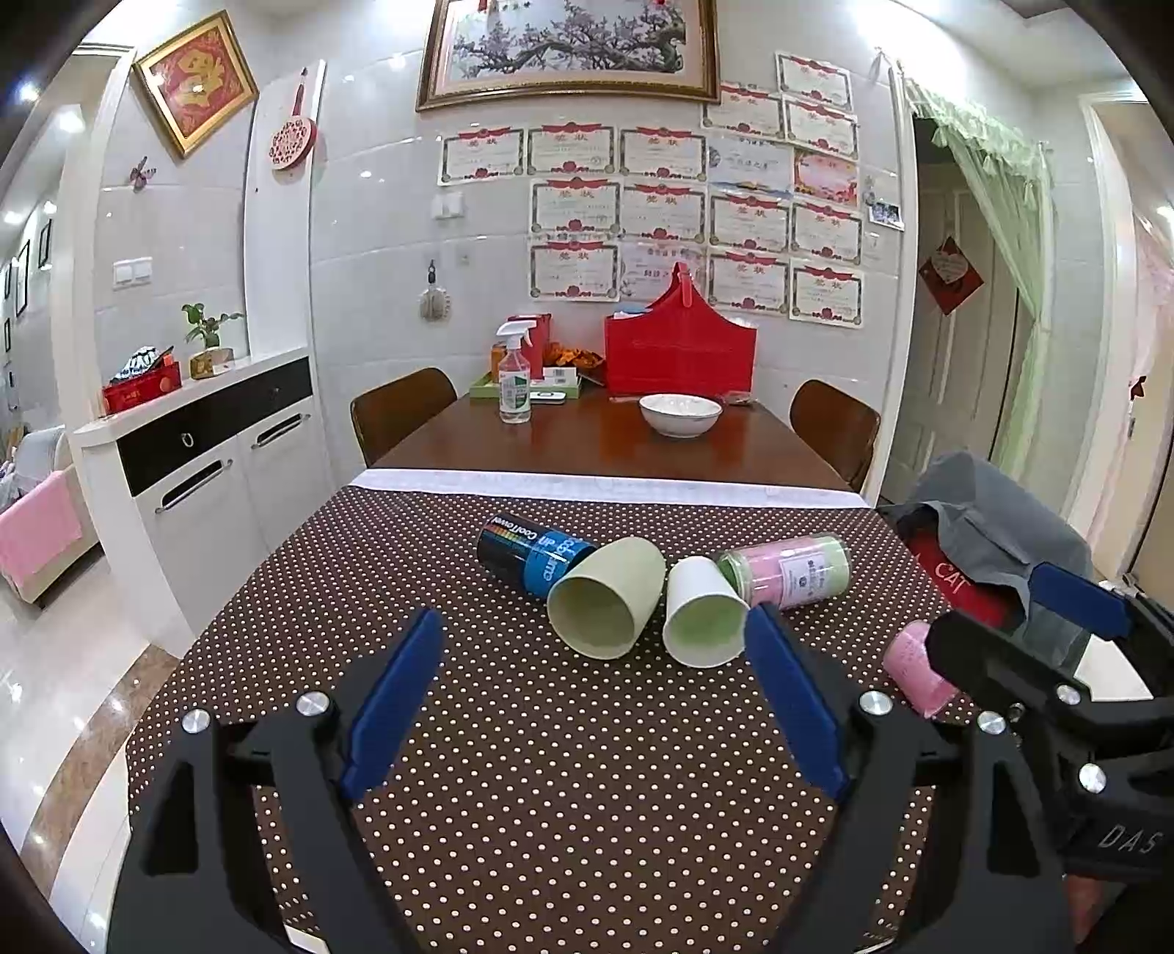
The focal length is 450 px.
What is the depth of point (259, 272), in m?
1.27
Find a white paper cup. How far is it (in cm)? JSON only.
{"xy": [703, 611], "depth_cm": 35.8}
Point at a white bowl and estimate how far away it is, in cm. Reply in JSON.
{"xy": [681, 413], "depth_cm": 93.5}
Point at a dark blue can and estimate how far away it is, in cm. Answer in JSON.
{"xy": [533, 551], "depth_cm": 41.0}
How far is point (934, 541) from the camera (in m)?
0.65
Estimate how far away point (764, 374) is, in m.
1.38
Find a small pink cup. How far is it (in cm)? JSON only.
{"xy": [918, 672], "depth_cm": 27.7}
